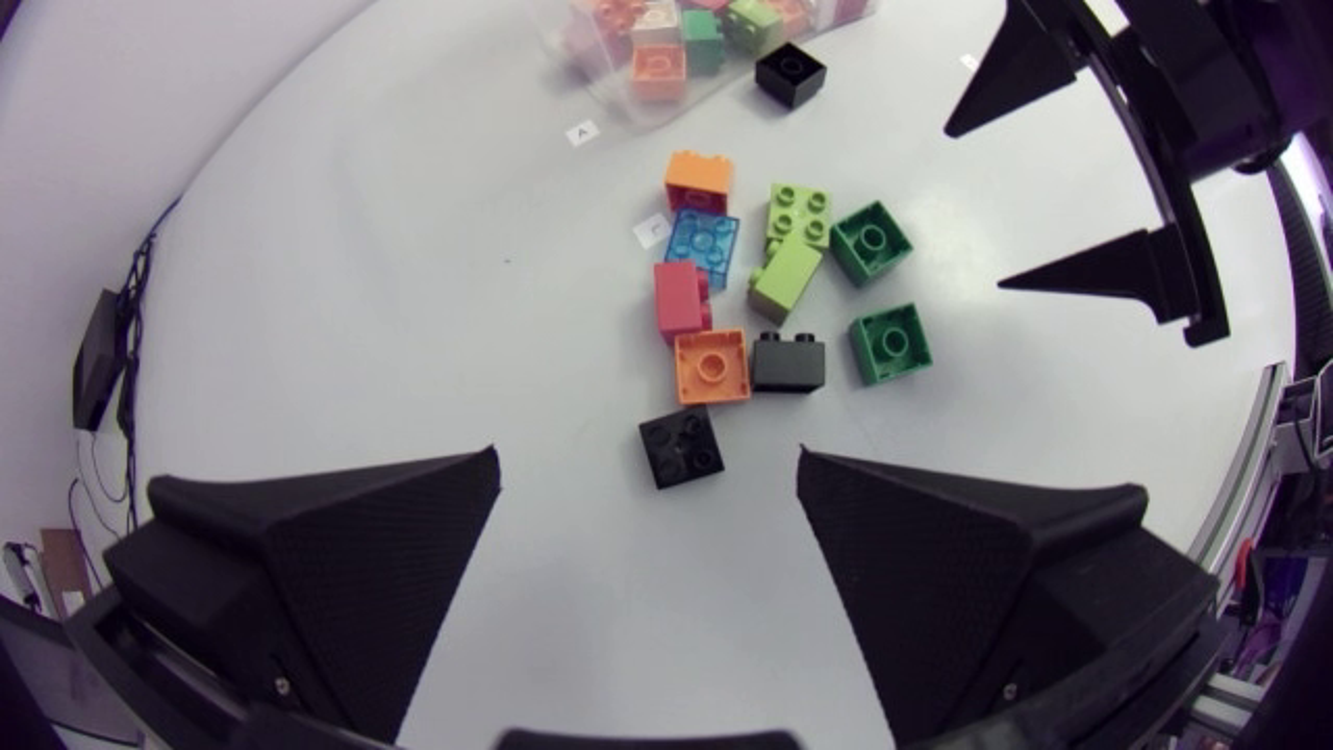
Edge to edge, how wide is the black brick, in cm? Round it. approximately 3 centimetres
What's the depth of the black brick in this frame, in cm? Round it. approximately 20 centimetres
